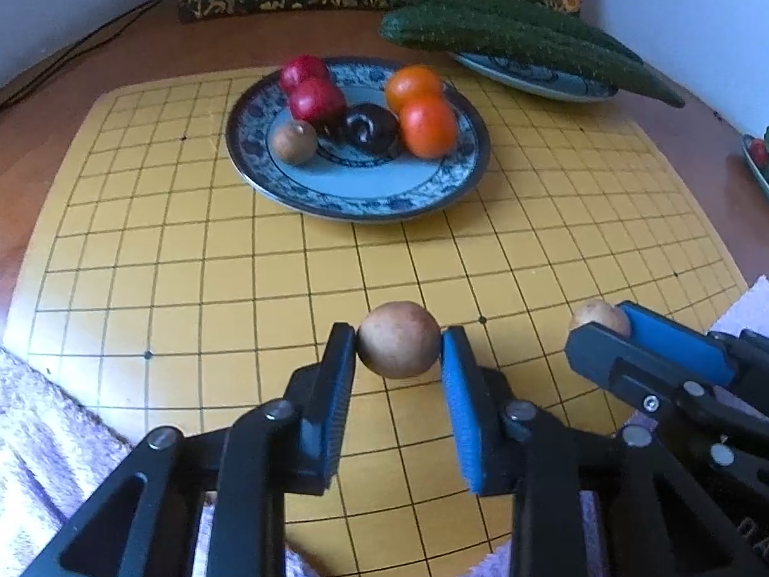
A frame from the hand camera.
> If the orange at (426, 118) and the brown round fruit at (398, 336) were lined up directly in front of the lens without changing how far each is from it, which would be at least partly hidden, the orange at (426, 118) or the brown round fruit at (398, 336)?
the orange
> If a function returns true when its first argument is nearer the camera, does `check(the orange at (426, 118), the brown round fruit at (398, 336))` return true?
no
